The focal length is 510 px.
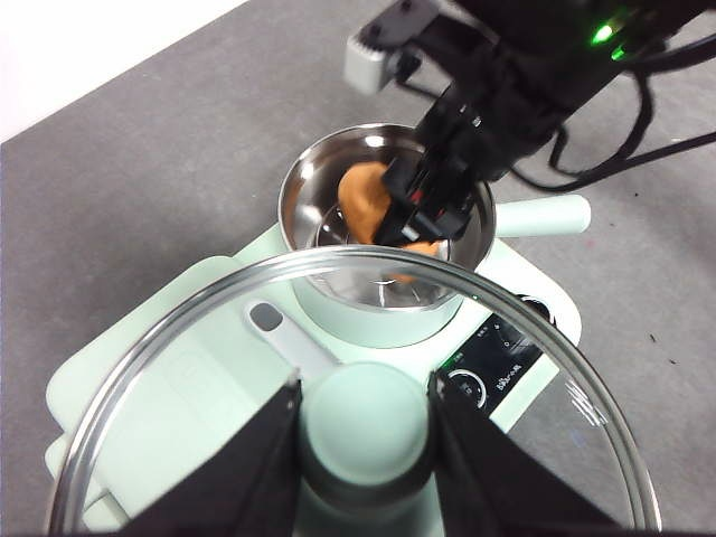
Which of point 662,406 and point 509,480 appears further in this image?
point 662,406

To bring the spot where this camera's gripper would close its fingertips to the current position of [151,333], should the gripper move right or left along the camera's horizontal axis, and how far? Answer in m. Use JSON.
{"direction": "left", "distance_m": 0.067}

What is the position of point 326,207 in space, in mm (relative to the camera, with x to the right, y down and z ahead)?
(-31, -48, 392)

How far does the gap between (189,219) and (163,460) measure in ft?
0.85

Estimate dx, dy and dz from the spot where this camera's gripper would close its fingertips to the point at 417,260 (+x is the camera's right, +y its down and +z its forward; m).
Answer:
(0.017, -0.033, 0.057)

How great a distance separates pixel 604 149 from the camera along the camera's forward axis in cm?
58.5

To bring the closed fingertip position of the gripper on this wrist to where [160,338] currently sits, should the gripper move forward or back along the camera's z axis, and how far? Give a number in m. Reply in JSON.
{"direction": "forward", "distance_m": 0.035}

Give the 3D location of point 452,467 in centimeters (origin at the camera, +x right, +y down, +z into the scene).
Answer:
(1.6, 3.7, 9.5)

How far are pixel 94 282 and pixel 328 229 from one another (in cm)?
25.1

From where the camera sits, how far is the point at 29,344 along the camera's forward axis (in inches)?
17.83

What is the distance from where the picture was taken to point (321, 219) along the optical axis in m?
0.39

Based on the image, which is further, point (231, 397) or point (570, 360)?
point (231, 397)

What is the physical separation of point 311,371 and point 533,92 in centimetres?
20.5

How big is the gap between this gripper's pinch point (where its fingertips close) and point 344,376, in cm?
1.5

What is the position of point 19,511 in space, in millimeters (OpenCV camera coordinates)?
(-269, 189, 393)

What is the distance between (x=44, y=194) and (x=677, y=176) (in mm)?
681

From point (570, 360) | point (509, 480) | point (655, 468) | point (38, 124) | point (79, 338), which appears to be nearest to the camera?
point (509, 480)

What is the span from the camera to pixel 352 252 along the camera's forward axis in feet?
0.59

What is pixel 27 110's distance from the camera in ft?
1.81

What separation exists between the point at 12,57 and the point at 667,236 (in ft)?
2.26

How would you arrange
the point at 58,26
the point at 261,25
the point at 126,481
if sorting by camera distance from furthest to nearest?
the point at 261,25 → the point at 58,26 → the point at 126,481

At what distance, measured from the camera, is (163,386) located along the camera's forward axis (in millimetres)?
353

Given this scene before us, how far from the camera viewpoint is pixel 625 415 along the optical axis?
17.50 inches

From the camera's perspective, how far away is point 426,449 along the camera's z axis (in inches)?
4.05

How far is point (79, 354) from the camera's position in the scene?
1.191 ft

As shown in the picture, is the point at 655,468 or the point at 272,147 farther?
the point at 272,147

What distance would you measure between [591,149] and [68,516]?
599 millimetres
